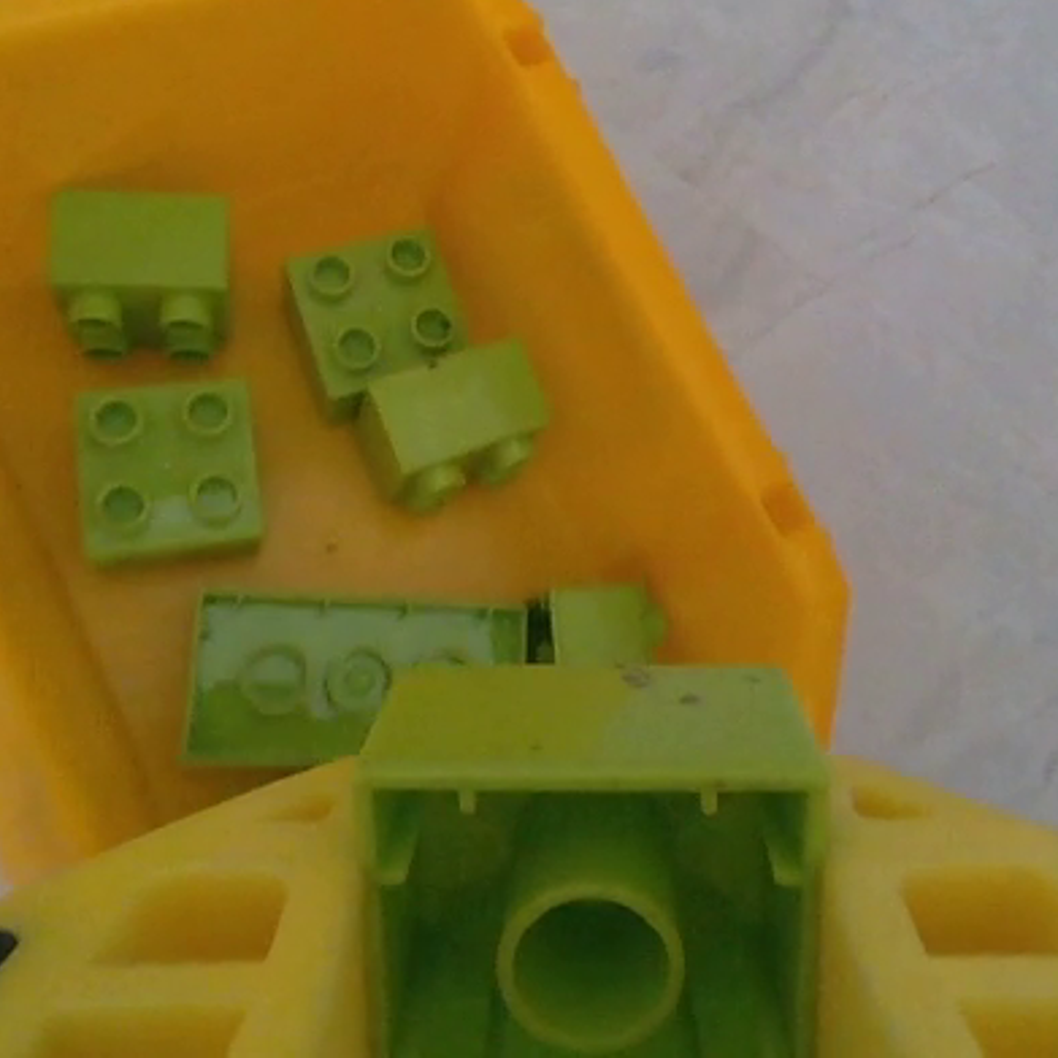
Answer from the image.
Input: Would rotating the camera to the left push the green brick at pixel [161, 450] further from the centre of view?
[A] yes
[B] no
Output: [B]
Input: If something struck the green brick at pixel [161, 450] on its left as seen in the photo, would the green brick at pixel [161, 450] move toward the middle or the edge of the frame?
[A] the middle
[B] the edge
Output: [A]
